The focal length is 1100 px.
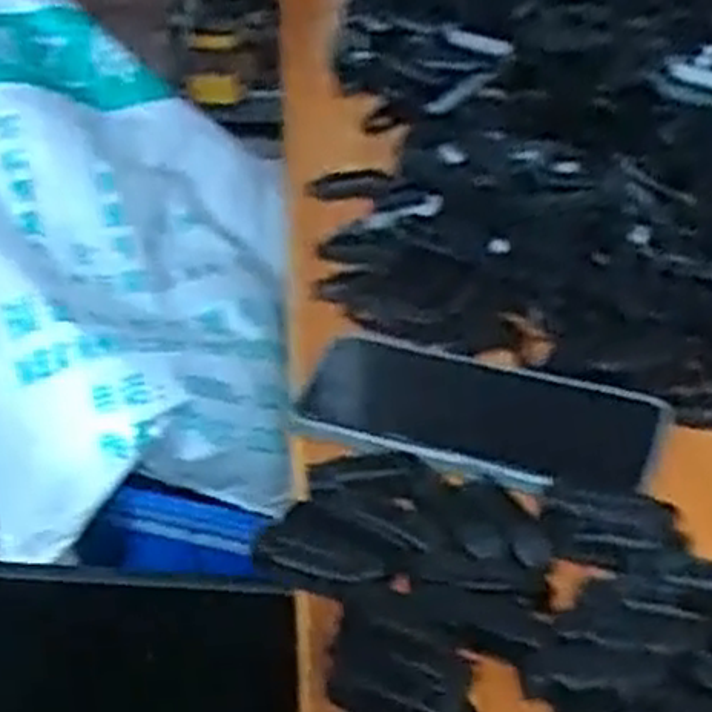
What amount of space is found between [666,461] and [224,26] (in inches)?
61.98

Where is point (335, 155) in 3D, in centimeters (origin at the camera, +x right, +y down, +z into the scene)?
(-1.7, -12.6, 75.1)

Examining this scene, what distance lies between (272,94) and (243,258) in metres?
0.974

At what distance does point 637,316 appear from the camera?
0.599 m

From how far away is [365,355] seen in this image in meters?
0.584

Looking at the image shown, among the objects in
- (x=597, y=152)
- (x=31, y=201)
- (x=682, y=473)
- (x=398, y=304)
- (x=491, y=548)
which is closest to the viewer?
(x=491, y=548)

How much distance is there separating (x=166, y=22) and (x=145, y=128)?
164.5 centimetres

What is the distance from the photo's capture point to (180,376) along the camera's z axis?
0.876 m

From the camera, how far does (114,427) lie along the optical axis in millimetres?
865

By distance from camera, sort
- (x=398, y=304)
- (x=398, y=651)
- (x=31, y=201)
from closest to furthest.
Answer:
(x=398, y=651)
(x=398, y=304)
(x=31, y=201)

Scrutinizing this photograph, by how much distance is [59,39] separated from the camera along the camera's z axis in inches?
42.81

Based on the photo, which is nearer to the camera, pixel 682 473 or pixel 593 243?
pixel 682 473

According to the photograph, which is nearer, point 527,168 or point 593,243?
point 593,243

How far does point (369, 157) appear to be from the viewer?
2.442ft

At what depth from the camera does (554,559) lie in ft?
1.541

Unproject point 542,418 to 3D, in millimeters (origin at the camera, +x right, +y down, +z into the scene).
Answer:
(85, 31, 541)

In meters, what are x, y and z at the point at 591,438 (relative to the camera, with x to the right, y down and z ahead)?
(0.106, 0.040, 0.531)

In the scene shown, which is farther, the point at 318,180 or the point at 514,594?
the point at 318,180

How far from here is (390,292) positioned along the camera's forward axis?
61.3 cm

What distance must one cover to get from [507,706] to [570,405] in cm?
17.8

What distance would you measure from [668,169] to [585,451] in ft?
0.640

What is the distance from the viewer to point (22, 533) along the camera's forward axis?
2.881 feet

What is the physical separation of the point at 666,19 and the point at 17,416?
53.8 cm
